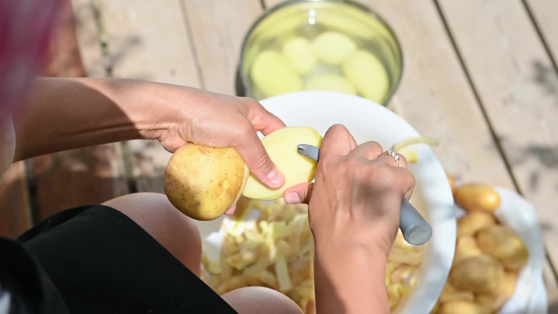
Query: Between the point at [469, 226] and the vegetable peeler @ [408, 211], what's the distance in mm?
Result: 317
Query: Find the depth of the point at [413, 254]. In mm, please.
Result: 863
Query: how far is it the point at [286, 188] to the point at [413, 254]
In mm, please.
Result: 169
